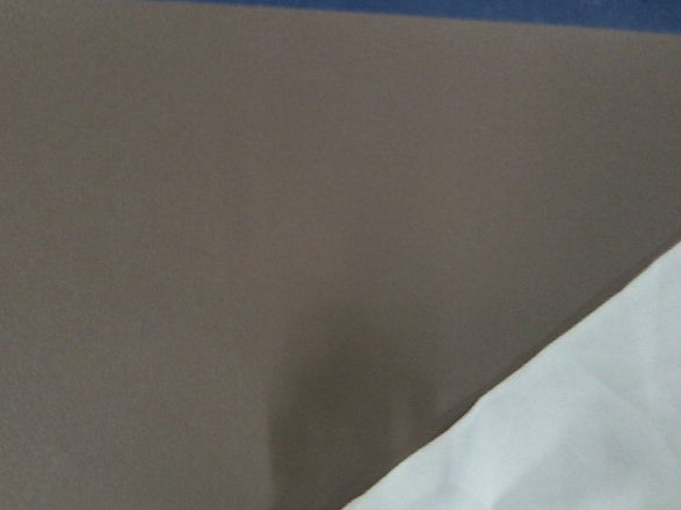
Report the depth value at the surface at column 57, row 372. [centimeters] Leave out the unit. 13.9
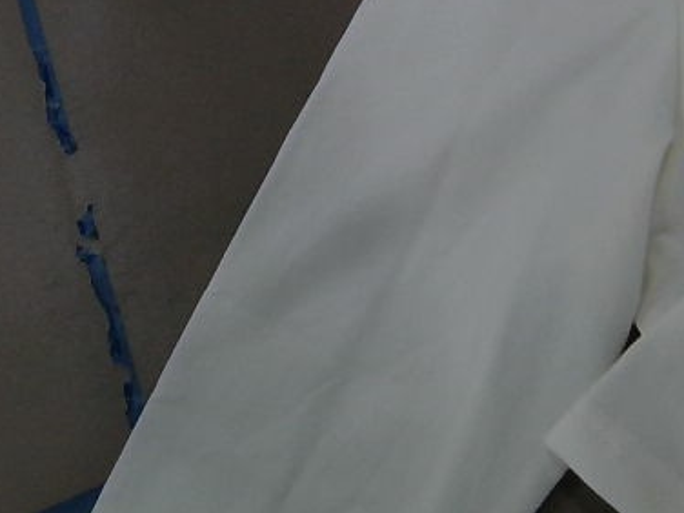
Report the depth value at the surface at column 415, row 79. [centimeters] Leave out the unit. 29.3
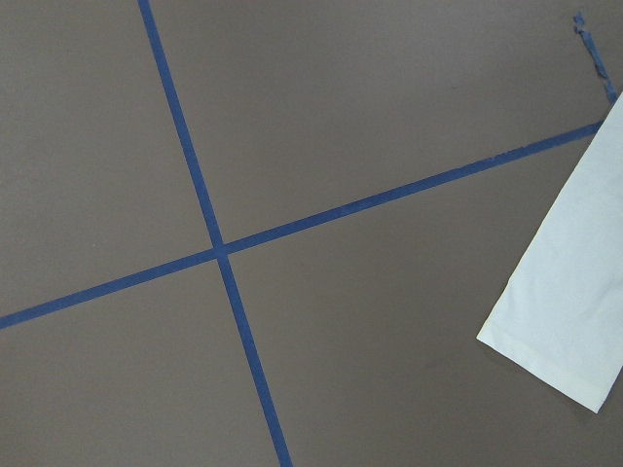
Report the depth value at the surface at column 220, row 157. [centimeters] Leave out the unit. 41.9
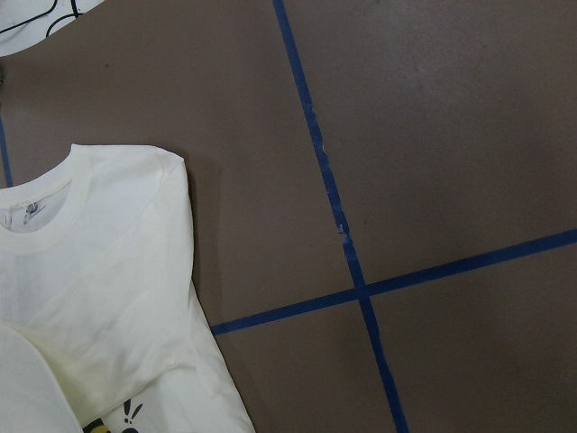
Report the depth value at the surface at column 223, row 143. [centimeters] Leave out the unit. 42.6
